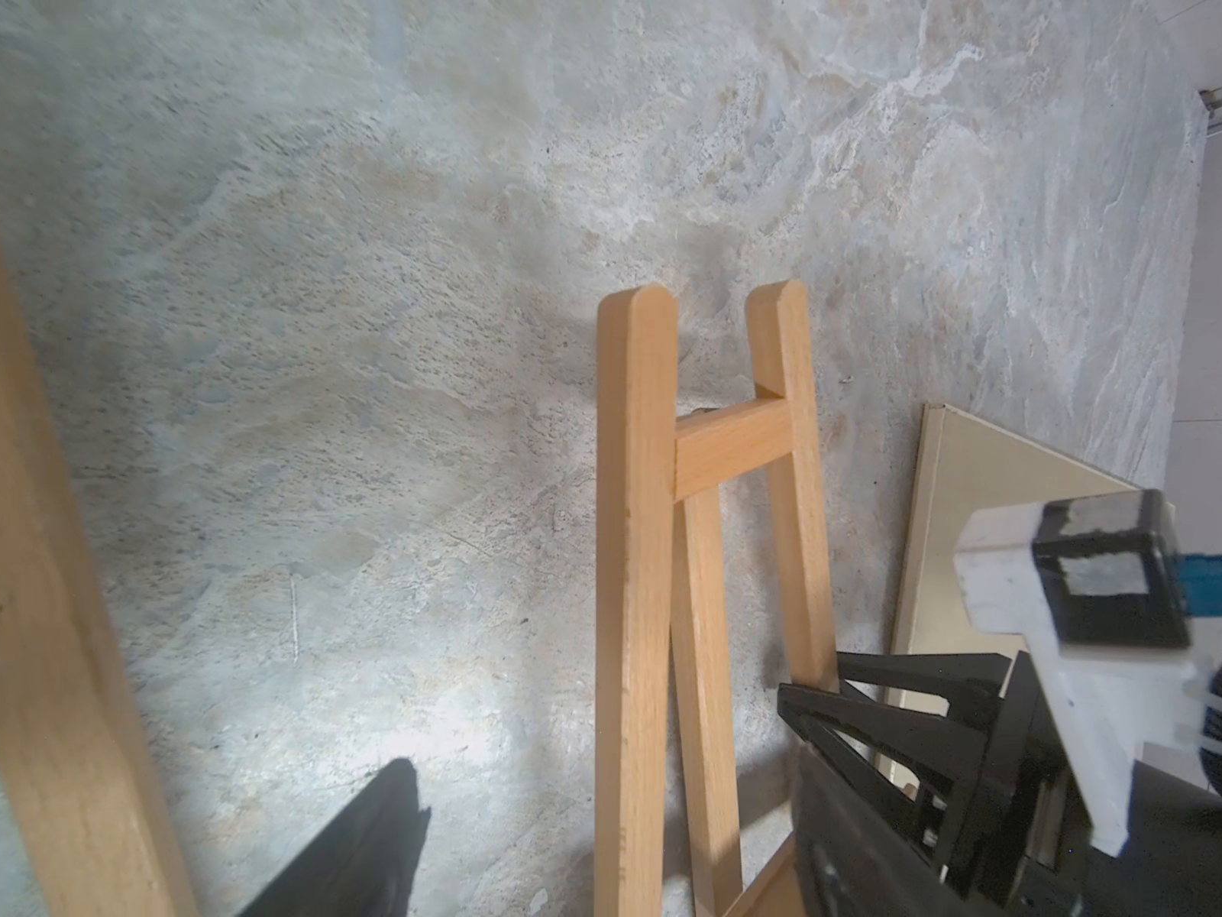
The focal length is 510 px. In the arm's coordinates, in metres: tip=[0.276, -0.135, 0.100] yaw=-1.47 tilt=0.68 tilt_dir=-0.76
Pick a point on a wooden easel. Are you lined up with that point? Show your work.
Wooden easel: at (667, 460)
Going straight down, the gripper lands at: (470, 634)
Error right in the picture ≈ 0.036 m
Error up in the picture ≈ 0.054 m
Picture right, in the arm's axes = (cos(yaw), sin(yaw)) = (cos(-1.47), sin(-1.47)) = (0.101, -0.995)
Picture up, in the arm's axes = (-sin(yaw), cos(yaw)) = (0.995, 0.101)
Move = error right × picture right + error up × picture up = 0.036 × (0.101, -0.995) + 0.054 × (0.995, 0.101) = (0.057, -0.030) m
Goal = tip + move = (0.276, -0.135) + (0.057, -0.030) = (0.333, -0.165) m
Length of the move = √(0.057² + (-0.030)²) = 0.064 m
Lined up (within 0.02 m)? 0.064 ≥ 0.02, so no
